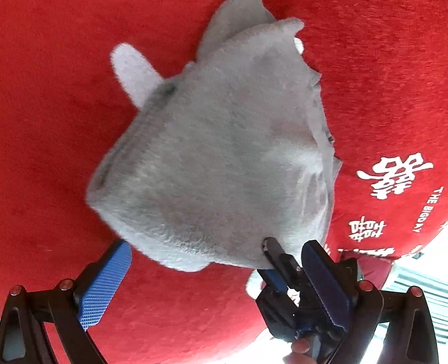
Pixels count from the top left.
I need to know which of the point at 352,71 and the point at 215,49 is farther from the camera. The point at 352,71 is the farther one.
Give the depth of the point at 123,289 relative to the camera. Roughly 117 mm.
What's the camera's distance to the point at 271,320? Maybe 210 mm.
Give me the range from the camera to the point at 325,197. Roughly 333 mm from the viewpoint.
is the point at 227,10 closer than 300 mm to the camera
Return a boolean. true
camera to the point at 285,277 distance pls It's about 184 mm away.
